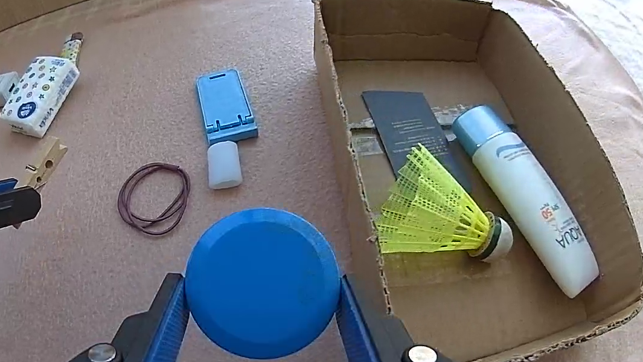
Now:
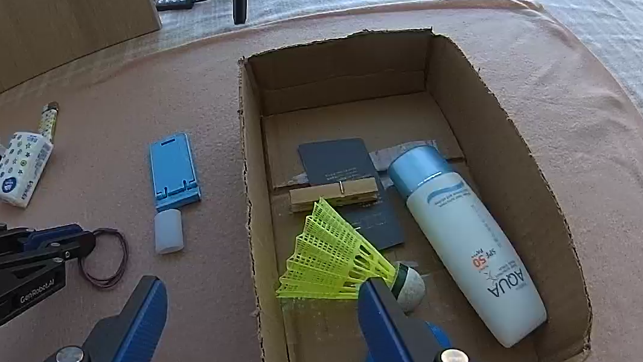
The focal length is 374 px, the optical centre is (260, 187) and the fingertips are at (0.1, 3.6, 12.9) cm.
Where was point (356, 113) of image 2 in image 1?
[416, 71]
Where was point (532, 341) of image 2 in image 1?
[582, 299]
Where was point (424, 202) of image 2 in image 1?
[493, 155]
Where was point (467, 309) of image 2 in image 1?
[531, 259]
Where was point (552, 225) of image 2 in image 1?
[606, 188]
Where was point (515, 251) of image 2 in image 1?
[571, 211]
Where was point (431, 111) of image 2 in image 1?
[482, 80]
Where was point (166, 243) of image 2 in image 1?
[221, 177]
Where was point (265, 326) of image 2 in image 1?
[358, 267]
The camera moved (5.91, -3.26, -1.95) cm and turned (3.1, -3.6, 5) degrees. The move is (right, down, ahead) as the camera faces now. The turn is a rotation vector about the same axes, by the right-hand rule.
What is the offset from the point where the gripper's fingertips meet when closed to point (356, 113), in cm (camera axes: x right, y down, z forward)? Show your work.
Match in image 1: (416, 71)
Lens distortion: too large to triangulate
Estimated depth ≈ 30.2 cm
Right of the camera ≈ 8.0 cm
Down from the camera ≈ -6.2 cm
Offset = (right, down, depth) − fingertips = (8.0, -6.2, 30.2) − (0.1, 3.6, 12.9) = (7.9, -9.8, 17.3) cm
Between the fingers? no
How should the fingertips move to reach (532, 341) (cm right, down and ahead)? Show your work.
Match in image 1: (582, 299)
Lens distortion: too large to triangulate
Estimated depth ≈ 17.1 cm
Right of the camera ≈ 16.8 cm
Down from the camera ≈ 9.5 cm
Offset = (right, down, depth) − fingertips = (16.8, 9.5, 17.1) − (0.1, 3.6, 12.9) = (16.7, 5.9, 4.2) cm
Between the fingers? no
